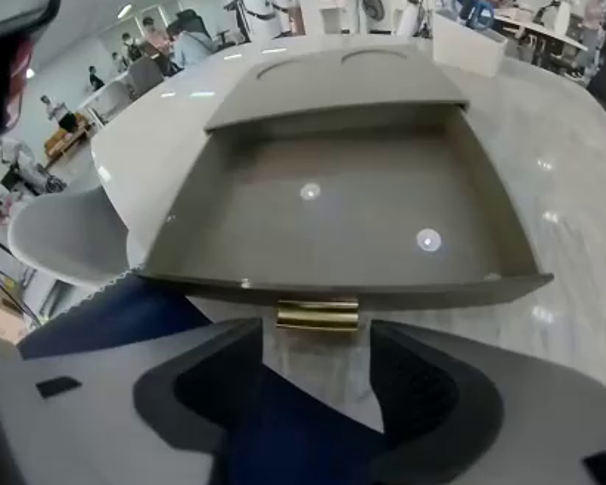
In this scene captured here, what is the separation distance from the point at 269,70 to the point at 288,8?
4.38 metres

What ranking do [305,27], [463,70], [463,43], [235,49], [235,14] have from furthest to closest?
[305,27]
[235,14]
[235,49]
[463,70]
[463,43]

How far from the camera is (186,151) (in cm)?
25.7

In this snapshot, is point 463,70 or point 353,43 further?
point 353,43

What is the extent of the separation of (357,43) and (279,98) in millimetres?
422

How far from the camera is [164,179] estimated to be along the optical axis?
0.766 ft

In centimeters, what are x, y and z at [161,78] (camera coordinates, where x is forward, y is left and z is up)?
(197.7, 175.8, 189.9)

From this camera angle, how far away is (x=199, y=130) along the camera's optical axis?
0.28 meters

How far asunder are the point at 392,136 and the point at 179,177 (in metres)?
0.23

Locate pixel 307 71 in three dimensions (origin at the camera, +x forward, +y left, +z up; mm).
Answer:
(205, -3, 193)

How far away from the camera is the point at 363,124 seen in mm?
178

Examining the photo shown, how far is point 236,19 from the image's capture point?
2.42 m

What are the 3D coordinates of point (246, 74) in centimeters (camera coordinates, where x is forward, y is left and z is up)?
(24.2, 8.0, 22.3)

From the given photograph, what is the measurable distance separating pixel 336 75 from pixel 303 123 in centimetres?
6.9

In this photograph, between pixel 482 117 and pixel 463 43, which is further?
pixel 463 43

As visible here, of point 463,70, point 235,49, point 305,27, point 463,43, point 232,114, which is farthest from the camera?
point 305,27

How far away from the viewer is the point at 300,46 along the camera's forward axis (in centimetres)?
45.1

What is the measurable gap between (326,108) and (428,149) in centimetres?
9.3

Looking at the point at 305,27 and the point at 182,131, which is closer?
the point at 182,131

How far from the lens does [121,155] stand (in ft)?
1.02

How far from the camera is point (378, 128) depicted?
17.8 centimetres

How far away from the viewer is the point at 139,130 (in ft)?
1.19

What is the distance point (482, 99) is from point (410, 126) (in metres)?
0.15
